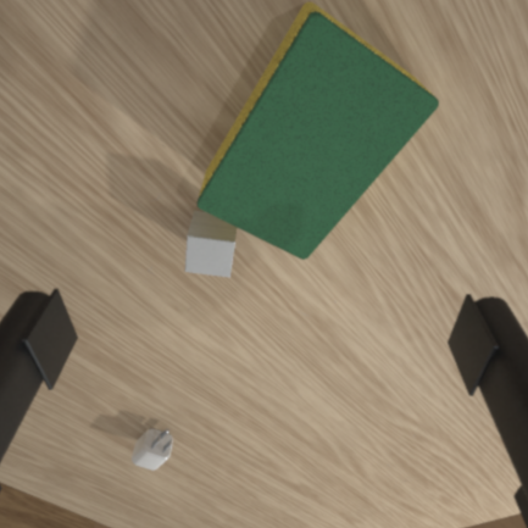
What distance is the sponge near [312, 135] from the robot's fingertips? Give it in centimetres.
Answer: 11.5 centimeters
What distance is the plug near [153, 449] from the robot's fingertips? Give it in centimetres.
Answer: 37.6 centimeters
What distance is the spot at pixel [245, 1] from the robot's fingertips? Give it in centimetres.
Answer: 16.5 centimeters
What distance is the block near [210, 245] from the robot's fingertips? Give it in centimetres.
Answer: 14.5 centimeters
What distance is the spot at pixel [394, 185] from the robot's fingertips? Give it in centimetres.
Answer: 17.8 centimeters
